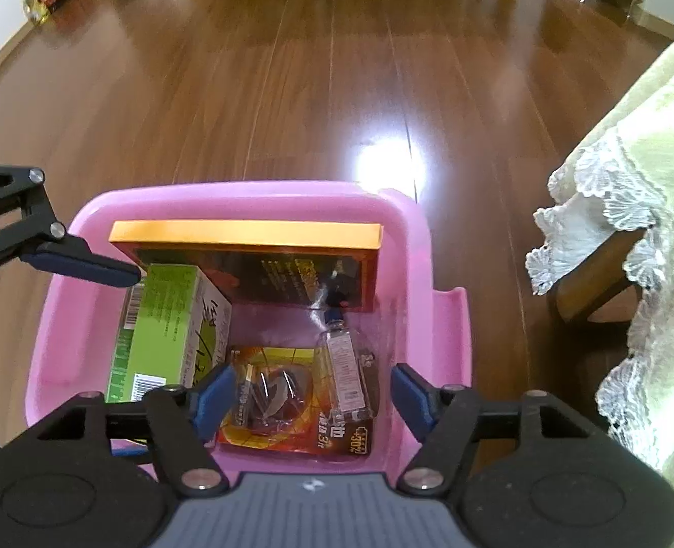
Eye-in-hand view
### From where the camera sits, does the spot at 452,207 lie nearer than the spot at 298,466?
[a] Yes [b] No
b

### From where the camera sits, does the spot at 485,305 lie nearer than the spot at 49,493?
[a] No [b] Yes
a

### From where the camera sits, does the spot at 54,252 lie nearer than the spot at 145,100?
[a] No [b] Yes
b

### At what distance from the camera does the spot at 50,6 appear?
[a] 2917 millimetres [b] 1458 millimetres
b

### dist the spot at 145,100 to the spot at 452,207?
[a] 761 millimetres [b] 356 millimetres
a

